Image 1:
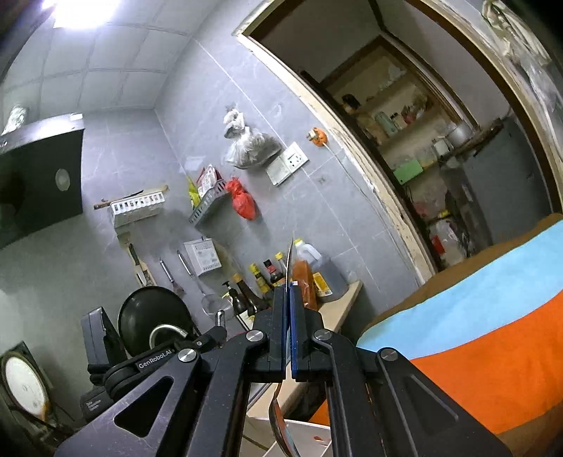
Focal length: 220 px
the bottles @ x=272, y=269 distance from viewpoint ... 89.5 cm
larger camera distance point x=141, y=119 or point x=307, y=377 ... Point x=141, y=119
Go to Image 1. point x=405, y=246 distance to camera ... 63.5 cm
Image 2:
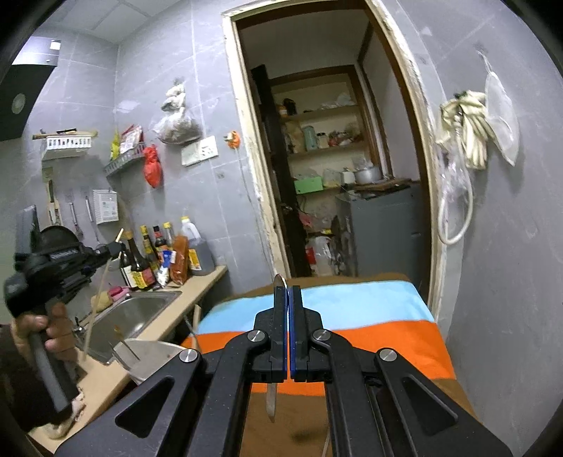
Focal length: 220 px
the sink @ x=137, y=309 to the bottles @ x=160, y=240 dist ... 34.0 cm
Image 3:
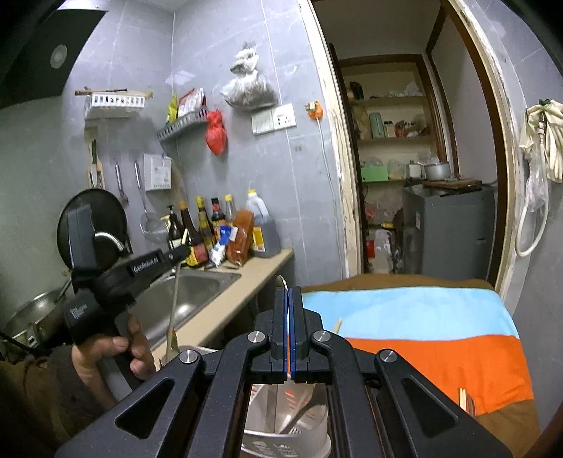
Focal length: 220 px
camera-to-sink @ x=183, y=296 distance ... 76.8 cm
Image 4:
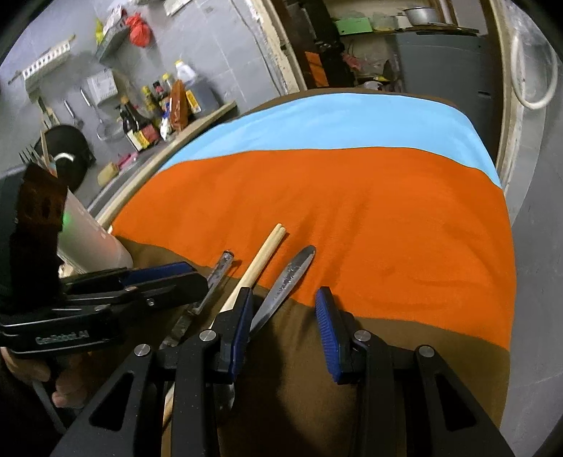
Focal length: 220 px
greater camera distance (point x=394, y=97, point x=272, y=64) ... Point x=272, y=64
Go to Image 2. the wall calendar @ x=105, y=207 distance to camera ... 74.0 cm
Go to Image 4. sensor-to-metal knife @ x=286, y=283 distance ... 12.6 cm
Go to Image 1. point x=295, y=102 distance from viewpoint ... 67.5 cm
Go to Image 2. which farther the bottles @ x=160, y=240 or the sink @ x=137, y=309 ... The bottles
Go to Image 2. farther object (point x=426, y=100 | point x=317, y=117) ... Point x=317, y=117
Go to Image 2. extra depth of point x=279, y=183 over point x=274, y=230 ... 76.5 cm
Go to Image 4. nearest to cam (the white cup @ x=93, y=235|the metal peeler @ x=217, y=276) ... The metal peeler
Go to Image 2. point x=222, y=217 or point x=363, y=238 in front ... Point x=222, y=217
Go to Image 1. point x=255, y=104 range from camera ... 75.1 cm
